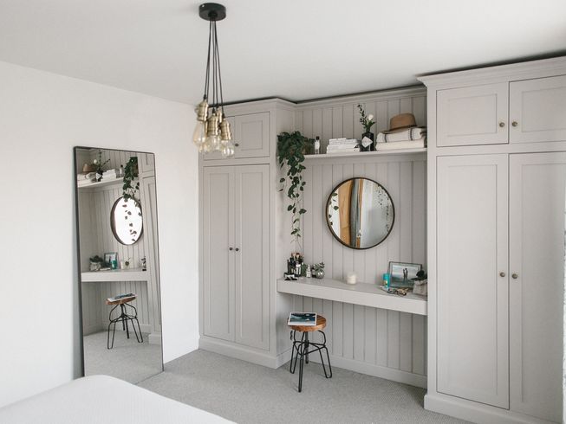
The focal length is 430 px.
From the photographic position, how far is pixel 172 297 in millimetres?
4186

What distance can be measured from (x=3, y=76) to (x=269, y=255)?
2.48 m

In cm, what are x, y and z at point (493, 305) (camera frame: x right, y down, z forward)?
(146, 65, 303)

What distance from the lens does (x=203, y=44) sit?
2.53 m

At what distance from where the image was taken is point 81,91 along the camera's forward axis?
3.35 meters

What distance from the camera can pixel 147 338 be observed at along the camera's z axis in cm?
379

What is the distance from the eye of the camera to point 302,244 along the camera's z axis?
424cm

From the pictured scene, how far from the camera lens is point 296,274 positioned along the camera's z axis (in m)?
4.07

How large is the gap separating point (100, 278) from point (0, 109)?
4.66 ft

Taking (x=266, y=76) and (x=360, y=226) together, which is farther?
(x=360, y=226)

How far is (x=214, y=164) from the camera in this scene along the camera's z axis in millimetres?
4329

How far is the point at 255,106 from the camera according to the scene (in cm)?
405

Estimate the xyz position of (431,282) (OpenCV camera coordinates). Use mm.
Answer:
(1104, 526, 3235)

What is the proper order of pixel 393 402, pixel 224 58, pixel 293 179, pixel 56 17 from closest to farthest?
pixel 56 17 < pixel 224 58 < pixel 393 402 < pixel 293 179

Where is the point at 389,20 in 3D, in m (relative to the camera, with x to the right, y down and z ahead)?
(0.54, -0.98, 2.22)

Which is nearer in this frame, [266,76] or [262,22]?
[262,22]

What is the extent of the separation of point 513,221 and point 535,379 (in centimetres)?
105

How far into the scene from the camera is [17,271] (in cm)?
294

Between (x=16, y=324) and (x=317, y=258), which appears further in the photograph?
(x=317, y=258)

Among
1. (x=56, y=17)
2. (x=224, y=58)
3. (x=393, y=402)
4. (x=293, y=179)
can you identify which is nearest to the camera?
(x=56, y=17)

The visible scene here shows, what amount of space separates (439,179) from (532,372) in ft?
4.71

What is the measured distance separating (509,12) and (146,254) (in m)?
3.16

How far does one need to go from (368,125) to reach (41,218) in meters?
2.64
